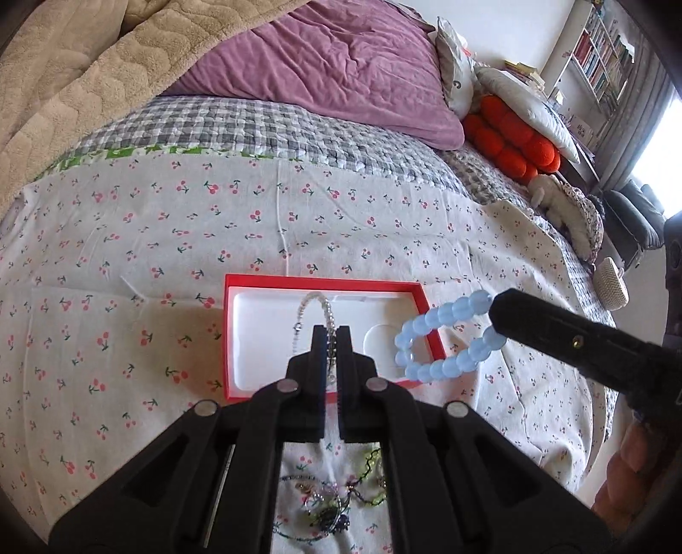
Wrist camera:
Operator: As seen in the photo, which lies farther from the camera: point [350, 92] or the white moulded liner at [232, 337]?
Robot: Point [350, 92] lies farther out.
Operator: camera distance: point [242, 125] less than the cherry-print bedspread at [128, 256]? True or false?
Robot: false
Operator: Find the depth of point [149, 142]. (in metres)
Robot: Around 0.260m.
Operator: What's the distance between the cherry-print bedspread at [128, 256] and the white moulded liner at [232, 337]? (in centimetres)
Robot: My estimate is 13.6cm.
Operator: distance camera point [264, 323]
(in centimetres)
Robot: That's 19.3cm.
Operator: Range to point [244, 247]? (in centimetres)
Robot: 25.0cm or so.
